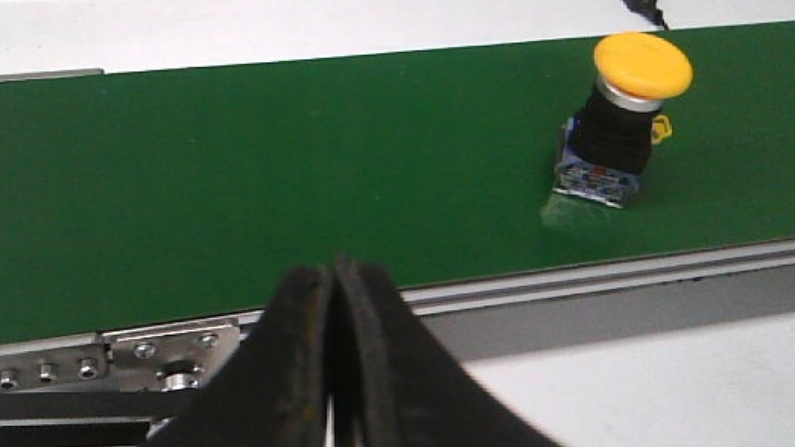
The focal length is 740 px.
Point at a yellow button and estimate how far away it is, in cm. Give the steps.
Pixel: (639, 63)
Endpoints: (598, 42), (688, 87)
Size in the image = √((688 − 598)² + (87 − 42)²) = 101 px
Actual size ≈ 4.0 cm
Depth = focal length × actual size ÷ size in the image = 740 × 4.0 ÷ 101 = 29.3 cm
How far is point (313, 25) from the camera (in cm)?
54.2
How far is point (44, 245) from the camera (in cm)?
31.2
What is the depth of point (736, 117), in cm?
39.4
